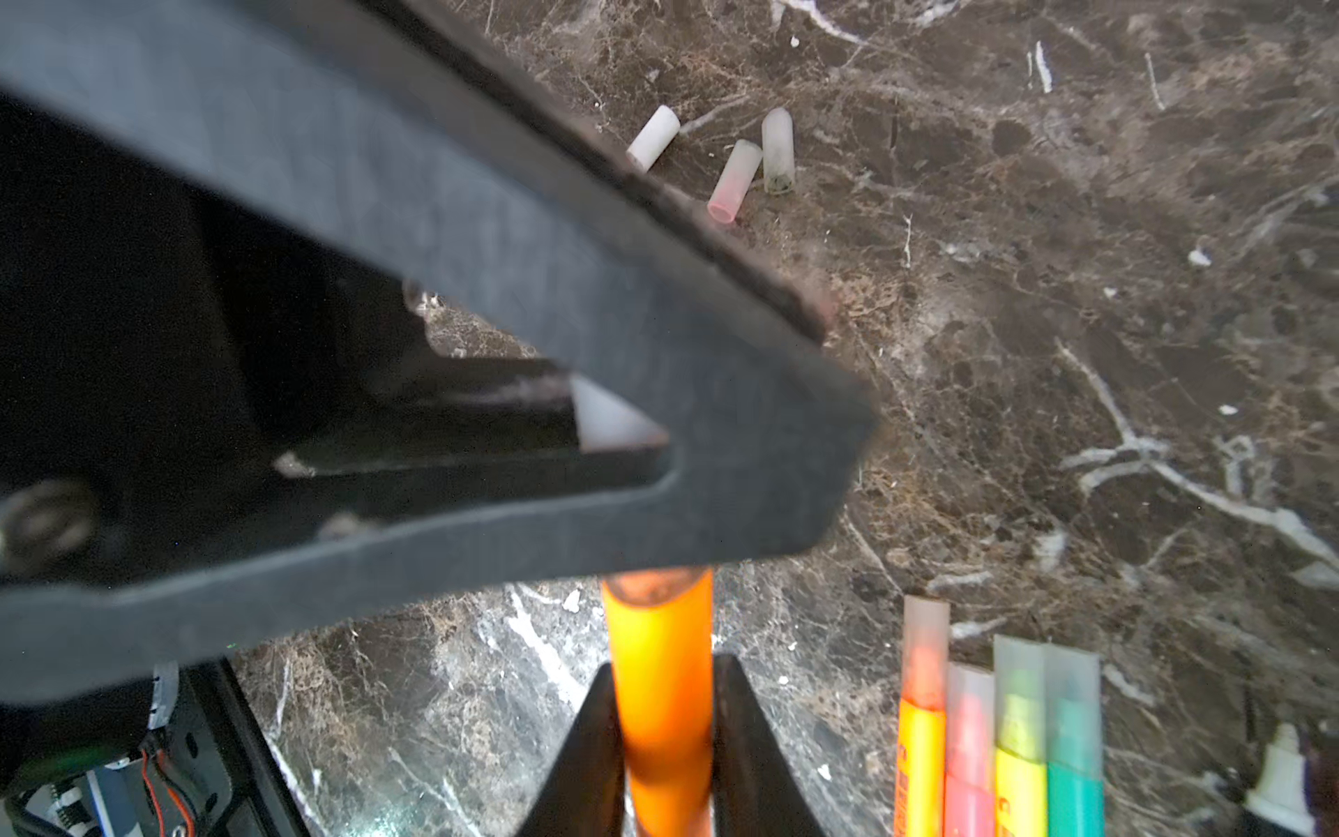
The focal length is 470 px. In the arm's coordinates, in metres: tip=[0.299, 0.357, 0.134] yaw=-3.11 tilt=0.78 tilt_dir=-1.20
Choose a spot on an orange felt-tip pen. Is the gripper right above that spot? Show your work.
Orange felt-tip pen: at (918, 809)
Where the gripper would land: (754, 612)
Offset right in the picture ≈ 0.057 m
Offset up in the picture ≈ -0.058 m
Picture right, in the arm's axes = (cos(yaw), sin(yaw)) = (cos(-3.11), sin(-3.11)) = (-1.000, -0.032)
Picture up, in the arm's axes = (-sin(yaw), cos(yaw)) = (0.032, -1.000)
Move = offset right * picture right + offset up * picture up = 0.057 * (-1.000, -0.032) + (-0.058) * (0.032, -1.000) = (-0.059, 0.056) m
Target = tip + move = (0.299, 0.357) + (-0.059, 0.056) = (0.240, 0.413) m
Length of the move = sqrt((-0.059)^2 + 0.056^2) = 0.081 m
Lined up (within 0.02 m)? 0.081 >= 0.02, so no
